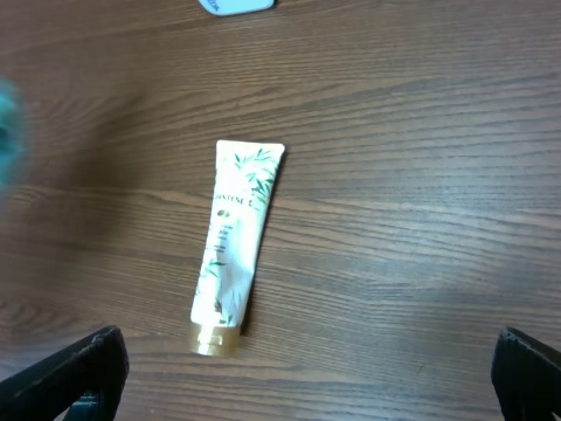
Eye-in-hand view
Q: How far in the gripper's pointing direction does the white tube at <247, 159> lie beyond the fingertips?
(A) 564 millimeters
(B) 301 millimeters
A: B
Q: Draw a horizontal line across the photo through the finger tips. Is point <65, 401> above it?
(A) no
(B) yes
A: A
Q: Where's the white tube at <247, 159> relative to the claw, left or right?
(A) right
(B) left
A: B
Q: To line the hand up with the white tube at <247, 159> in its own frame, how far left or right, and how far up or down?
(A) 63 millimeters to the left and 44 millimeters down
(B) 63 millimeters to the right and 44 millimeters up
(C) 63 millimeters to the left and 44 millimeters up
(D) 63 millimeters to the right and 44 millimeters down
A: A
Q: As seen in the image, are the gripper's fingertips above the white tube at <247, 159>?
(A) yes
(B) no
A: B
